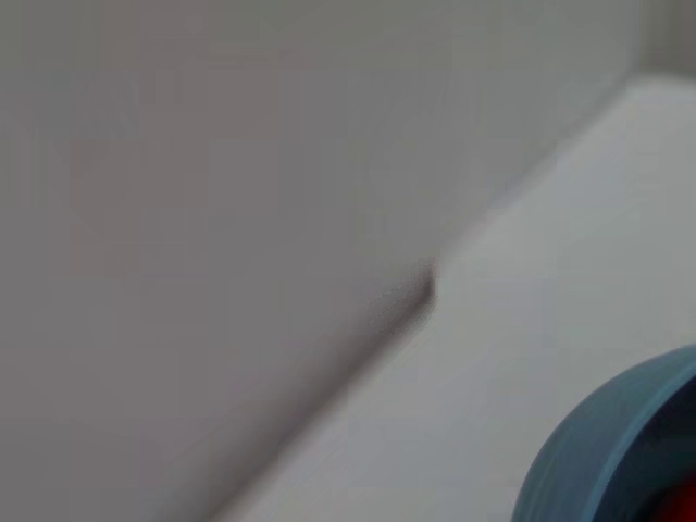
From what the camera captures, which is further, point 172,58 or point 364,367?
point 364,367

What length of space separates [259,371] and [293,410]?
0.034 metres

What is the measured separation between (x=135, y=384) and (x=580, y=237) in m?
0.332

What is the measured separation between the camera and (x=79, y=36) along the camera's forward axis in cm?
25.9

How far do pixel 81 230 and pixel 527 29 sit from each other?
358 mm

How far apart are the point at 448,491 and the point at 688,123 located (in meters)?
0.426

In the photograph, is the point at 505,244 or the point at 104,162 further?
the point at 505,244

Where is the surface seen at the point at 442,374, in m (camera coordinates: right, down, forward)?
(0.063, 0.069, 0.414)

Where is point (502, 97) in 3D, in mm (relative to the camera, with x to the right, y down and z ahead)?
(122, -126, 503)

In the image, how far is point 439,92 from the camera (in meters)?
0.443

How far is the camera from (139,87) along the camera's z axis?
28.3 cm

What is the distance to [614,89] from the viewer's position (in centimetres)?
63.5

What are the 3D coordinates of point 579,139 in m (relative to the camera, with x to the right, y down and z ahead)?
(0.214, -0.111, 0.599)

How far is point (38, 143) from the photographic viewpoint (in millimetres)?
265

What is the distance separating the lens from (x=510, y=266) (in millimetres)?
481

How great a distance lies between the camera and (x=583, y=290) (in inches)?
17.82

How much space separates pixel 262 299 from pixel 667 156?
1.245 feet

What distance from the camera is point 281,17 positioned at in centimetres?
32.2

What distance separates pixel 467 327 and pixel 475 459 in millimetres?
100

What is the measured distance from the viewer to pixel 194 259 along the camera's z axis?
339 mm

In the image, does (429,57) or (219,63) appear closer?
(219,63)
